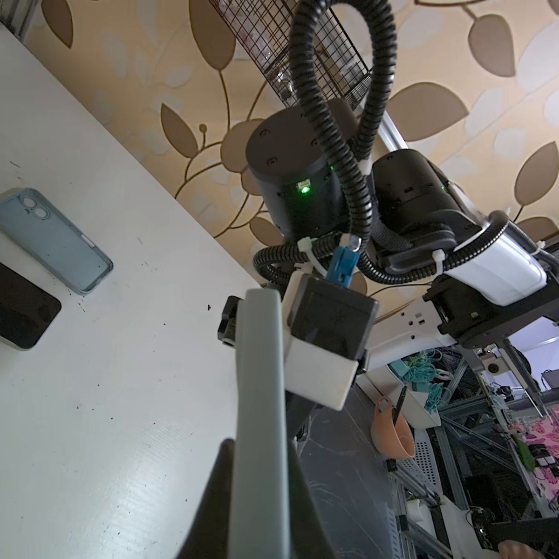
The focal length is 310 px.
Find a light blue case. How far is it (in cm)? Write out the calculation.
Position in the image: (23, 216)
Edges: (33, 257), (67, 219)
Apparent size = √((67 − 33)² + (257 − 219)²) = 51 px
True size ≈ 7.4 cm
Depth = focal length × true size / apparent size = 310 × 7.4 / 51 = 45.0 cm
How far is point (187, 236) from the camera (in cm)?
65.6
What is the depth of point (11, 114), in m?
0.47
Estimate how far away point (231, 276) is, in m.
0.71
